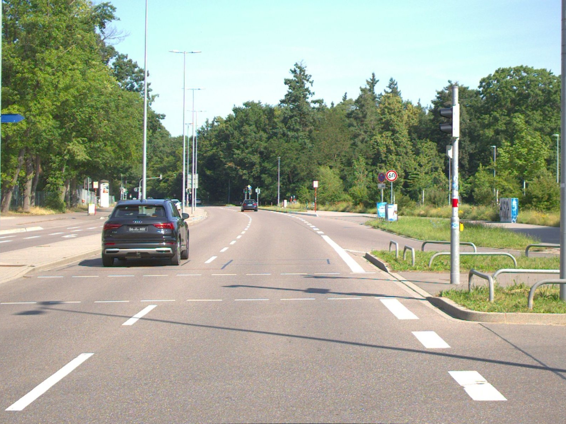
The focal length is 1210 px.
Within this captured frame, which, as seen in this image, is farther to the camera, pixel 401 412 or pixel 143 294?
pixel 143 294

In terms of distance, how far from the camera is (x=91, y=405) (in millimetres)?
8874

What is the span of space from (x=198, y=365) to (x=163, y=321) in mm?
4177

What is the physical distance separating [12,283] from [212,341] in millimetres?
10687

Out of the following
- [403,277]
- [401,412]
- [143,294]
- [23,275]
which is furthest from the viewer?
[23,275]

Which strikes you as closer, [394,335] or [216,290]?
[394,335]

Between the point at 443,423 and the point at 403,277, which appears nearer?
the point at 443,423

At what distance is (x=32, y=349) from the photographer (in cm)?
1222

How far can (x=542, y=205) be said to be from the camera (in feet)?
232

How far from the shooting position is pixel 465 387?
958 centimetres

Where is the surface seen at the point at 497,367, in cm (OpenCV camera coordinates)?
(190, 137, 1069)

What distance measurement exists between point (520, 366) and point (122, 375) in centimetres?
348

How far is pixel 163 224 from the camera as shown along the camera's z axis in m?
27.2

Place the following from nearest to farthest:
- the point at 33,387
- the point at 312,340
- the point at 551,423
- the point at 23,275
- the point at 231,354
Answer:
the point at 551,423 → the point at 33,387 → the point at 231,354 → the point at 312,340 → the point at 23,275

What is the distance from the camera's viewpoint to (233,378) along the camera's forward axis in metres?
10.2

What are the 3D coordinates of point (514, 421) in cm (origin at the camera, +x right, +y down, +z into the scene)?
(157, 141, 818)

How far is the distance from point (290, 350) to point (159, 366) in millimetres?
1610

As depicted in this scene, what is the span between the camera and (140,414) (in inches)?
335

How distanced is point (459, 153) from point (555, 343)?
9153 mm

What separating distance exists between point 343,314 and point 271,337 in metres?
2.84

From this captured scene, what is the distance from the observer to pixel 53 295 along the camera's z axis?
64.6ft

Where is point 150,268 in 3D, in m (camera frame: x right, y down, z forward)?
(-2.96, 1.25, 27.26)

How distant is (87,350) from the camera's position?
1202 cm
